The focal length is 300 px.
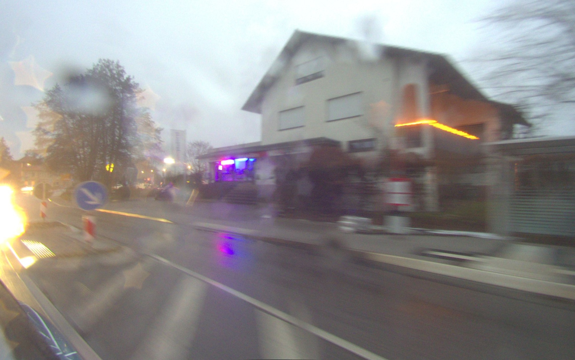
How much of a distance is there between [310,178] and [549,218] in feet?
27.4

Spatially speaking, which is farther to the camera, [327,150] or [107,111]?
[107,111]

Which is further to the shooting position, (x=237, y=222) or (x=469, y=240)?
(x=237, y=222)

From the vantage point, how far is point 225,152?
2531 centimetres

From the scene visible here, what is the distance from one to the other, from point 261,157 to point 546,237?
17.2 meters

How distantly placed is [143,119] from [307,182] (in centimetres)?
3491

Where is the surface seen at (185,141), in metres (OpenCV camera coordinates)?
(-8.35, -3.14, 25.51)

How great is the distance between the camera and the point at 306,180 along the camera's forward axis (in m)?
16.2

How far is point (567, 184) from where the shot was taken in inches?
342

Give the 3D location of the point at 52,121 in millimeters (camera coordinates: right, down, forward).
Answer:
(-31591, -7600, 40922)

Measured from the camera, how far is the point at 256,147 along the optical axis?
22.7 metres

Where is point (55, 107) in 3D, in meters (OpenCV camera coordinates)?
(-29.97, -9.15, 39.33)

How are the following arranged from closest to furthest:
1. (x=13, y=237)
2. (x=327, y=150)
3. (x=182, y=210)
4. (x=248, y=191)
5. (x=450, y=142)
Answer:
(x=13, y=237)
(x=450, y=142)
(x=327, y=150)
(x=182, y=210)
(x=248, y=191)

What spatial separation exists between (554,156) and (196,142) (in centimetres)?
4051

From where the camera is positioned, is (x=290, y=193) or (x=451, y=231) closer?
(x=451, y=231)

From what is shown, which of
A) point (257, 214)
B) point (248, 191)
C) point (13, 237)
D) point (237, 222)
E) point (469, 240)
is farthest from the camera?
point (248, 191)

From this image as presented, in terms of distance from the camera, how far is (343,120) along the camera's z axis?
57.5ft

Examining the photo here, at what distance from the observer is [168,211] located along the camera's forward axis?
18.0m

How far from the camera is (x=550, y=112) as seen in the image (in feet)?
33.5

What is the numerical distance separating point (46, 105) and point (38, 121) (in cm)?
248

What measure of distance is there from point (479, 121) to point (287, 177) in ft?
48.1

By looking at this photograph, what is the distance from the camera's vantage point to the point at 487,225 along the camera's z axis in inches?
384

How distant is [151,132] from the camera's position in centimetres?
3978
